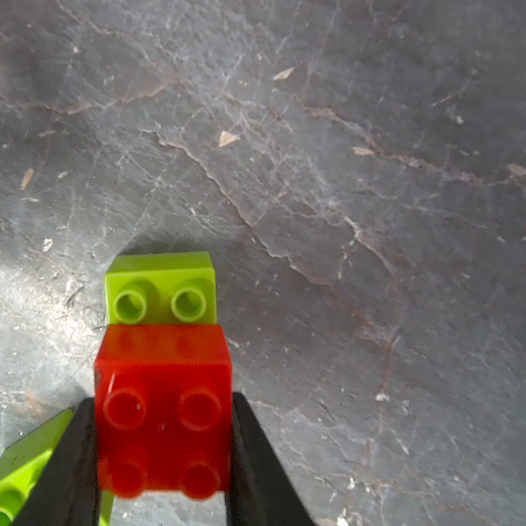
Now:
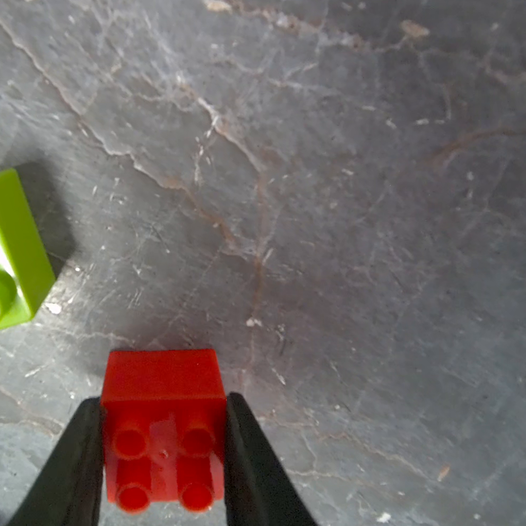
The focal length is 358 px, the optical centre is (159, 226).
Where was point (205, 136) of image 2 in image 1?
[349, 245]
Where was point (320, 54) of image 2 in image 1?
[443, 186]
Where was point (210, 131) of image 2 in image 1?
[353, 241]
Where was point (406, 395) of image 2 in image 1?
[520, 470]
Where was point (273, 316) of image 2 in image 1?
[399, 392]
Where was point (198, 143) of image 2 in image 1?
[343, 250]
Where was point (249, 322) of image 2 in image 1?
[378, 397]
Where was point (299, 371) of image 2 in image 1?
[421, 443]
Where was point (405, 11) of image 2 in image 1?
[511, 157]
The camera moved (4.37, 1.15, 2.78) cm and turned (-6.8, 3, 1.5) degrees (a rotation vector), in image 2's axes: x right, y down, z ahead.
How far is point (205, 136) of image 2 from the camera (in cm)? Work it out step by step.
Same point in image 1: (349, 245)
Lens distortion: small, but non-square pixels can throw off triangulation
Estimated depth ≈ 9.1 cm
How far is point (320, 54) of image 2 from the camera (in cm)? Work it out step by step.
Same point in image 1: (443, 186)
Lens distortion: small, but non-square pixels can throw off triangulation
Estimated depth ≈ 8.6 cm
